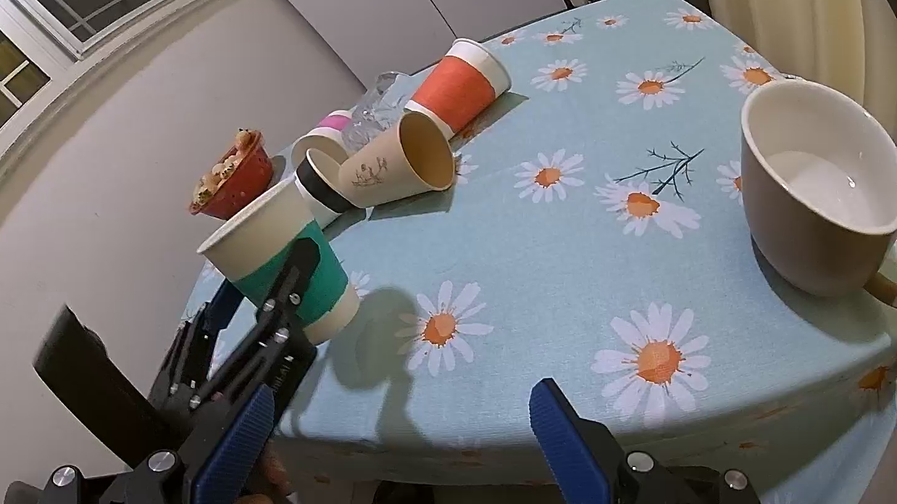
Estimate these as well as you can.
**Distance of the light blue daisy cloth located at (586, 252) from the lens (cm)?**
20.2 cm

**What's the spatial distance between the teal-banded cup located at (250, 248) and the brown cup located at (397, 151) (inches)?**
5.5 in

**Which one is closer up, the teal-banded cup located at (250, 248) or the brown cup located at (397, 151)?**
the teal-banded cup

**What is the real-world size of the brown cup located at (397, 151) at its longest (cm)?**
9.9 cm

